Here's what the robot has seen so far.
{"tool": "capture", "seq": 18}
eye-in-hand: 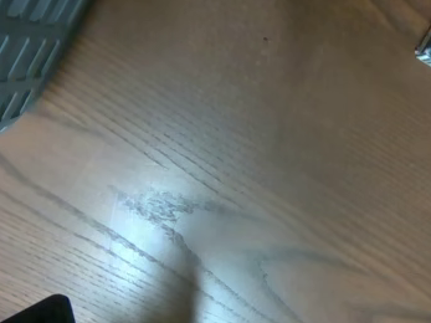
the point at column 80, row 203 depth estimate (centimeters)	34.6
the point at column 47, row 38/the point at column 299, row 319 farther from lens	point at column 299, row 319
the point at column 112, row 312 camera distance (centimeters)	36.3
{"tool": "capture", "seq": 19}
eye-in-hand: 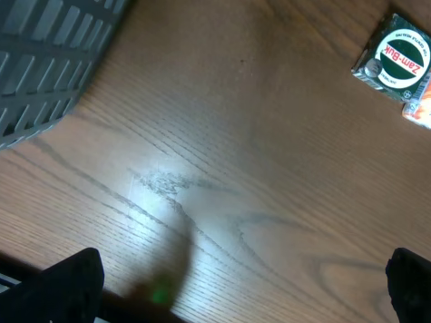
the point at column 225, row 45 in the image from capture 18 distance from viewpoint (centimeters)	31.2
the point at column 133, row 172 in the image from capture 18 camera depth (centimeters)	33.7
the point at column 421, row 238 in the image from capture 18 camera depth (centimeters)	32.5
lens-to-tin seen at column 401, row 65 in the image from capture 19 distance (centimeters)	27.3
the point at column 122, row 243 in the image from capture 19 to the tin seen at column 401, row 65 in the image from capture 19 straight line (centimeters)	36.2
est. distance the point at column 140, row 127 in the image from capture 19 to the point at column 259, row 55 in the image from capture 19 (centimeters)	14.8
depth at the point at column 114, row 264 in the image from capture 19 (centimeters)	36.7
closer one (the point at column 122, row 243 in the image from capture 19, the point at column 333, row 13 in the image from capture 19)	point at column 333, row 13 in the image from capture 19
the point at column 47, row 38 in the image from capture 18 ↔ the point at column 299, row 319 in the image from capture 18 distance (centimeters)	29.4
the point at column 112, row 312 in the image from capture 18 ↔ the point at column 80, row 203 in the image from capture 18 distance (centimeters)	10.2
